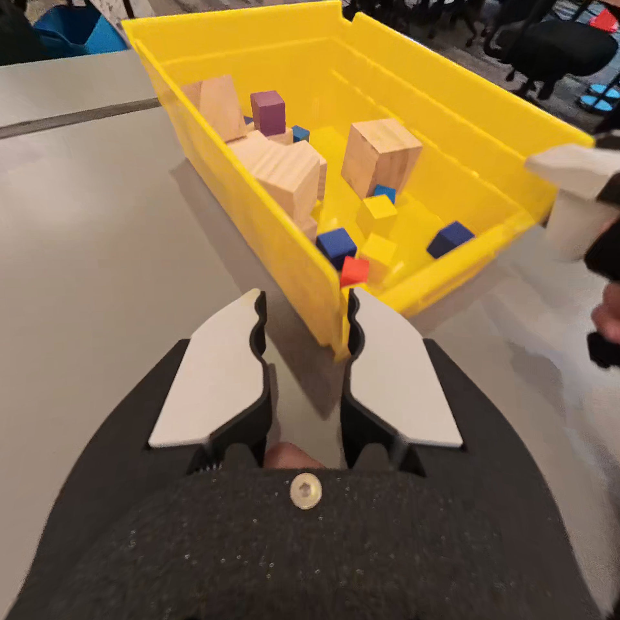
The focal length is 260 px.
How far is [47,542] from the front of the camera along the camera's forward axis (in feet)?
0.15

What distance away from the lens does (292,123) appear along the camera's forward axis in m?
0.31

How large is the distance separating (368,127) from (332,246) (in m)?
0.13

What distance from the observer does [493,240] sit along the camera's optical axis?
0.19m

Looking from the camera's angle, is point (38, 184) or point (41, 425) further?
point (38, 184)

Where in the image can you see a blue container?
[80, 36]

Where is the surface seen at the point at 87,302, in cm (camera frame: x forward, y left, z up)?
(19.7, 16.8, 0.6)

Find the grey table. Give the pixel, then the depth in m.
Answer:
(84, 234), 0.226 m

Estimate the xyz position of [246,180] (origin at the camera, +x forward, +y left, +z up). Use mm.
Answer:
(134, 33, 67)

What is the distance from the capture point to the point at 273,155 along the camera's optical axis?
0.622 feet

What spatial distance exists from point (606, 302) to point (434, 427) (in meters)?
0.18

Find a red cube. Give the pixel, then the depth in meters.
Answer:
[354, 270], 0.202 meters

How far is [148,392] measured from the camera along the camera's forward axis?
7.3 cm

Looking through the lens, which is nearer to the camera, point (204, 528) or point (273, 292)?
point (204, 528)

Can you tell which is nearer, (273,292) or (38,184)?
(273,292)

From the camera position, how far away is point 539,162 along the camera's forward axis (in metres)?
0.16

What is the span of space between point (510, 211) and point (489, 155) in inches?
1.93

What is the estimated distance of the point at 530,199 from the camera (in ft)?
0.66

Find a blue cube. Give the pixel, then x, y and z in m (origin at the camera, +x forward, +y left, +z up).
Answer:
(335, 244), at (0.206, -0.020, 0.052)

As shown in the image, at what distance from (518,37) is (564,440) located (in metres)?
2.00

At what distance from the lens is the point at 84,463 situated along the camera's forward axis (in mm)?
57

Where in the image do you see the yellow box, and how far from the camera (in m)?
[419, 110], 0.242 m
